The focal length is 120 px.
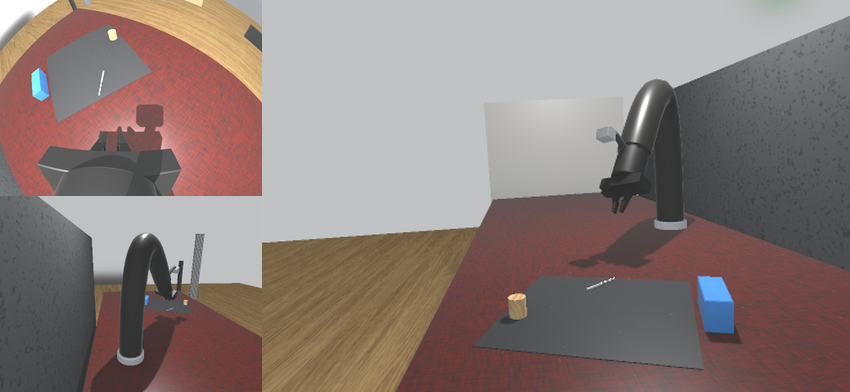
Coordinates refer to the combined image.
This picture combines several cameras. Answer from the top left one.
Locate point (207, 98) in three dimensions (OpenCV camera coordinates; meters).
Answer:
(0.186, 0.001, 0.254)

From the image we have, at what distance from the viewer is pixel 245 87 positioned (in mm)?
255

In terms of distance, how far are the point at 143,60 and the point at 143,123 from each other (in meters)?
0.164

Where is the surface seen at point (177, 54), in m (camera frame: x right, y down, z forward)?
(0.132, -0.121, 0.308)

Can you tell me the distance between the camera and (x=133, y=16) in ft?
5.079

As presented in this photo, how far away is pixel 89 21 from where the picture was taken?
16.23 inches

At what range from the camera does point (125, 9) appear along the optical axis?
1.669m

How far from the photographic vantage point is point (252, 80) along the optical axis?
40.12 inches

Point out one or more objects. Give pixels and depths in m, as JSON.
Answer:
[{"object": "block", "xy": [39, 85], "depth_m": 0.256}, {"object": "cylinder", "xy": [112, 34], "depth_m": 0.323}]

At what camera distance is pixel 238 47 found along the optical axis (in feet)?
4.051

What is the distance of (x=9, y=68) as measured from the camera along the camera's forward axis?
1478 mm

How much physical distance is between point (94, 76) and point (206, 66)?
12.20 inches

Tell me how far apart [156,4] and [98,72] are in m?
2.216

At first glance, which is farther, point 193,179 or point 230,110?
point 230,110

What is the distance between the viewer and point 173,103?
0.257m

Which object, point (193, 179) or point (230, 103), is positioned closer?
point (193, 179)

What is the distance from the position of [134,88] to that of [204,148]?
212mm

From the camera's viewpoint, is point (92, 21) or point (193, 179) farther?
point (92, 21)
